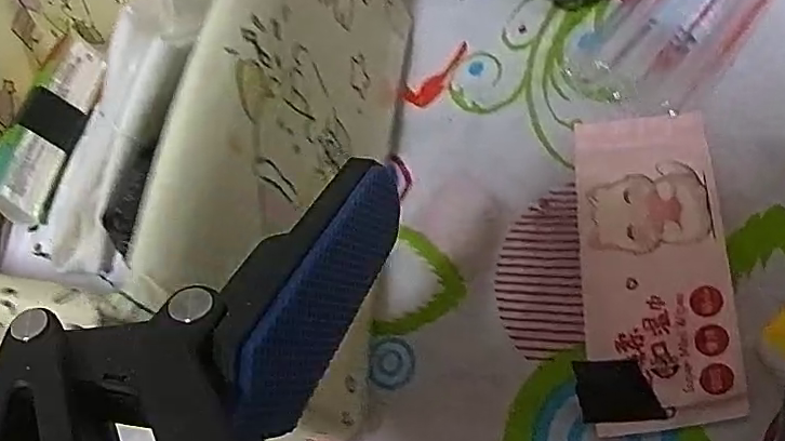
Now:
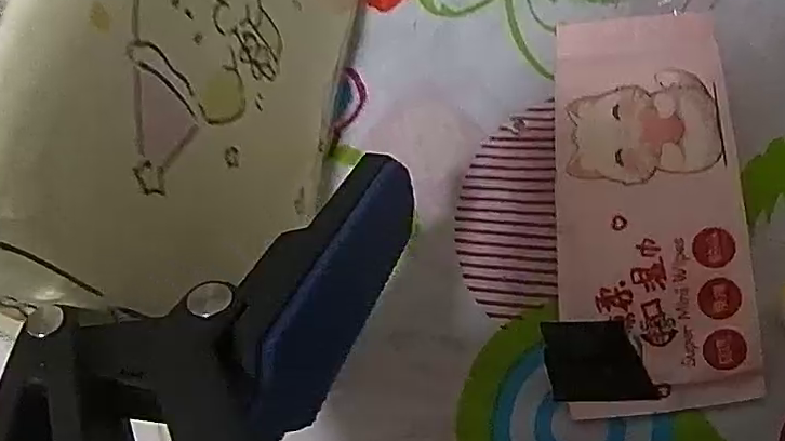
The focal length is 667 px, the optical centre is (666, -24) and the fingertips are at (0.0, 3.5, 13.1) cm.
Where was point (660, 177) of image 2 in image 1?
[663, 247]
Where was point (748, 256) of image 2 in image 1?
[733, 307]
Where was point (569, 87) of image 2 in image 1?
[587, 175]
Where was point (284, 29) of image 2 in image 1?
[351, 131]
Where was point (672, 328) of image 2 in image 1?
[675, 363]
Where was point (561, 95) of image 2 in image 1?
[581, 183]
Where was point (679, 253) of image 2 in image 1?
[679, 305]
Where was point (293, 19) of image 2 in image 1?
[357, 123]
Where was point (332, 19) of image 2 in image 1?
[380, 115]
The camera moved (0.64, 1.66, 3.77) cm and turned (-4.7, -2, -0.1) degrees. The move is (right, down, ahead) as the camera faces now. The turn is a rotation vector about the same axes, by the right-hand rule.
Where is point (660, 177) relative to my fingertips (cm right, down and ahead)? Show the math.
Same point in image 1: (663, 247)
Lens distortion: large, but it has little effect on this depth
With the camera's turn undone = (663, 247) rotated by (4.7, 2, 0.1) degrees = (686, 185)
Shift in x = 686 - 660 = 26 px
Pixels from centre = 686 - 666 = 20 px
Depth = (focal length · move right - pixels from centre · move ahead) / shift = (667 · 0.64 - 20 · 3.77) / 26 = (426.88 - 75.4) / 26 = 351.48 / 26 = 13.5 cm
Right of the camera = (x - centre x) · depth / focal length = (660 - 666) · 13.5 / 667 = -0.1 cm
Down from the camera = (y - centre y) · depth / focal length = (177 - (-24)) · 13.5 / 667 = 4.1 cm
Offset = (right, down, depth) - fingertips = (-0.1, 4.1, 13.5) - (0.0, 3.5, 13.1) = (-0.1, 0.6, 0.4) cm
Is that point where the fingertips would close? yes
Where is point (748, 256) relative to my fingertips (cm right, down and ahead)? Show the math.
Same point in image 1: (733, 307)
Lens distortion: too large to triangulate
Estimated depth ≈ 12.6 cm
Right of the camera ≈ 1.7 cm
Down from the camera ≈ 5.7 cm
Offset = (right, down, depth) - fingertips = (1.7, 5.7, 12.6) - (0.0, 3.5, 13.1) = (1.7, 2.2, -0.5) cm
Is that point where the fingertips would close? no
